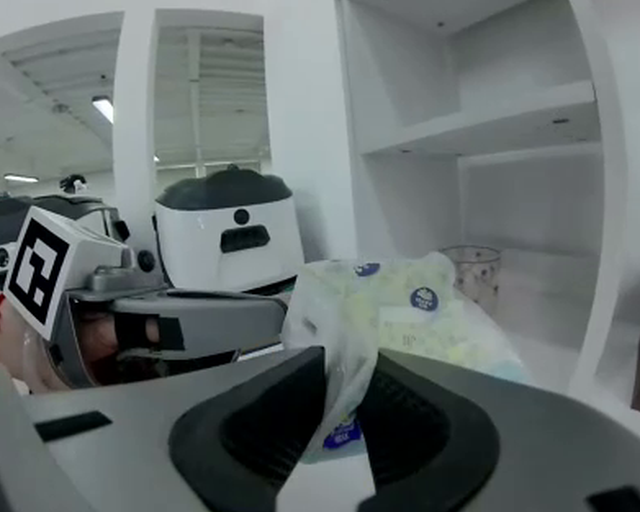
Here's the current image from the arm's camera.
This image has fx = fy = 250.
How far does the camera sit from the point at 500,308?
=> 31 cm
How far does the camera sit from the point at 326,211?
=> 97 cm
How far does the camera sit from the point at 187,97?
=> 255 cm
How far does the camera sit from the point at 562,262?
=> 27 cm
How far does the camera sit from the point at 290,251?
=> 92 cm
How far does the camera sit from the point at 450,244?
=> 41 cm
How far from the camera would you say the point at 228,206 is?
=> 77 cm
